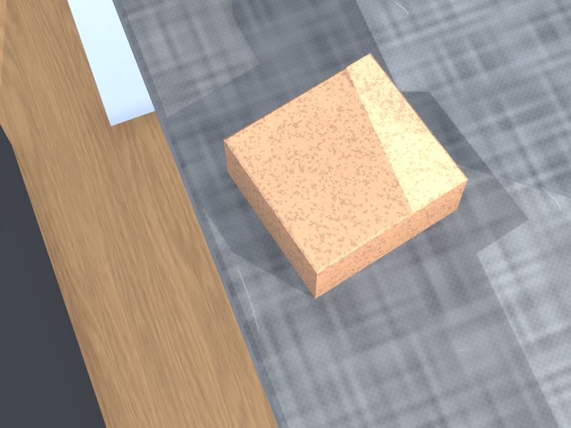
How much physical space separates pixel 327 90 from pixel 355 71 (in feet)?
0.043

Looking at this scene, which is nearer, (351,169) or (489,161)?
(351,169)

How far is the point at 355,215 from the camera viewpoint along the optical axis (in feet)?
1.307

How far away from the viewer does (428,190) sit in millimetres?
402

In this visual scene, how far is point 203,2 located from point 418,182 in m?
0.126

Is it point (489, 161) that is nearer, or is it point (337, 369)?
point (337, 369)

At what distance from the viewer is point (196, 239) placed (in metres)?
1.350

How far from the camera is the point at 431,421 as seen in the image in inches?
15.92

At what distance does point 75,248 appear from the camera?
1346mm

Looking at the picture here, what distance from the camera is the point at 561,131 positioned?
0.444 metres

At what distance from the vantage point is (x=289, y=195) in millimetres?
401

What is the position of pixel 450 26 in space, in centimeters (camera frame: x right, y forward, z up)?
(6.7, 46.1, 7.5)

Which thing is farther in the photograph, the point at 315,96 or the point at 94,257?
the point at 94,257

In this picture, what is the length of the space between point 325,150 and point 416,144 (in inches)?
1.29

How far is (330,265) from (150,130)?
1.030m

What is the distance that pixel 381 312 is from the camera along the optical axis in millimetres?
419

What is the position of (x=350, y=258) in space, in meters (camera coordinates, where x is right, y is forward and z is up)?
(0.023, 0.401, -0.016)
